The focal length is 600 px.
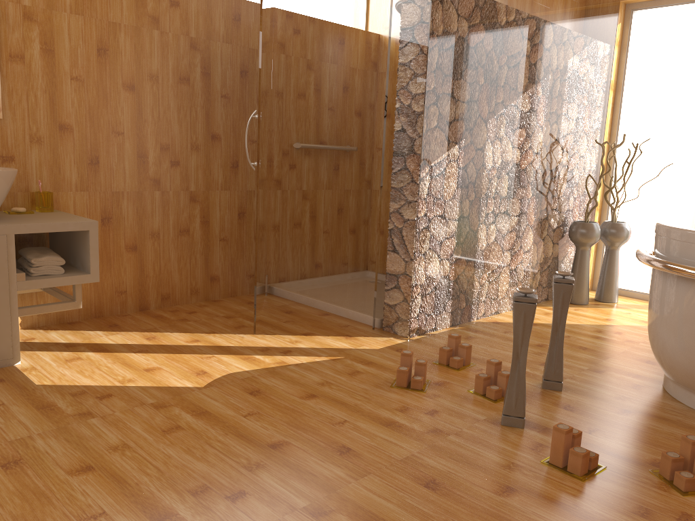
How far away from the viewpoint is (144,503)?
1.53 meters

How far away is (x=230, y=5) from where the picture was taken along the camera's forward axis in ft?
11.2

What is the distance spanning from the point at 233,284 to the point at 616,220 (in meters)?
2.57

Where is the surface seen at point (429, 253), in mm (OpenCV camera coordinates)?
(407, -35, 2992)

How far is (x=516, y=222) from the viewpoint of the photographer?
3540 mm

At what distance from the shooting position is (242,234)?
3703 mm

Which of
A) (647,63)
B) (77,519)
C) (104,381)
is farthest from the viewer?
(647,63)

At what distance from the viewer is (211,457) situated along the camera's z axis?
1.77 m

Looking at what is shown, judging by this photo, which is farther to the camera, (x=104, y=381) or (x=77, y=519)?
(x=104, y=381)

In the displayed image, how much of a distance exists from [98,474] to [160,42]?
2307 mm

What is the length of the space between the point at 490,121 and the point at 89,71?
204 cm

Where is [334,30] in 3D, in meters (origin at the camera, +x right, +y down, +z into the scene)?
(-0.09, -1.52, 3.96)

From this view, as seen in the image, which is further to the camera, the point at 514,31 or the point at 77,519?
the point at 514,31

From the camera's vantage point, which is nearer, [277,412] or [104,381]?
[277,412]

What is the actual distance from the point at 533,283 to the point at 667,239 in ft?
5.11

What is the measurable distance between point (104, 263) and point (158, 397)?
120 cm

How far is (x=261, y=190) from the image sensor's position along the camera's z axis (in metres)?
3.00

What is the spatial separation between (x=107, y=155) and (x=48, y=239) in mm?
511

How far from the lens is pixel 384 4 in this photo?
13.8 ft

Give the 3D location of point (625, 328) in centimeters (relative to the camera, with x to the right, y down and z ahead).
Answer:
(158, 39, 342)

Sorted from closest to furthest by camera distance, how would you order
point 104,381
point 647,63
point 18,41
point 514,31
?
point 104,381, point 18,41, point 514,31, point 647,63

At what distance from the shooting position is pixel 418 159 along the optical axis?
2847 millimetres

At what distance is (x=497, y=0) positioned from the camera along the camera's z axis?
3.06m
